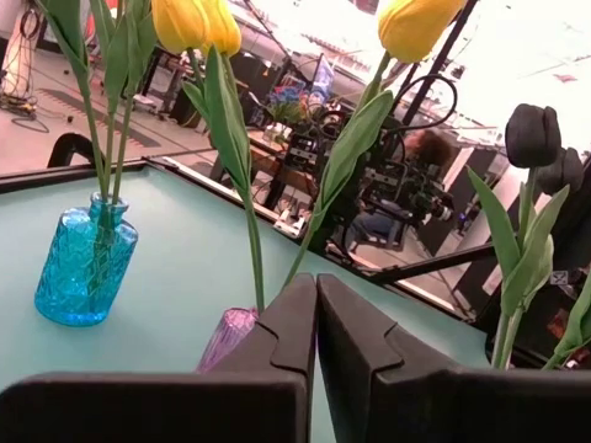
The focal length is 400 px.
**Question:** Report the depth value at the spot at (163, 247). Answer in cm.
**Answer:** Somewhere near 53.1 centimeters.

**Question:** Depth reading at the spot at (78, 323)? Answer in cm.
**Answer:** 33.8 centimeters.

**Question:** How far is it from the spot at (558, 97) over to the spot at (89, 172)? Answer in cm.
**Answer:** I'd say 504.8 centimeters.

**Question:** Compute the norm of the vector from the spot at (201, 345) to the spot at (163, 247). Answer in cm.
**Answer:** Straight line: 18.6 centimeters.

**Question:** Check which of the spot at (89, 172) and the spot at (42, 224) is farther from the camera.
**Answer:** The spot at (89, 172) is more distant.

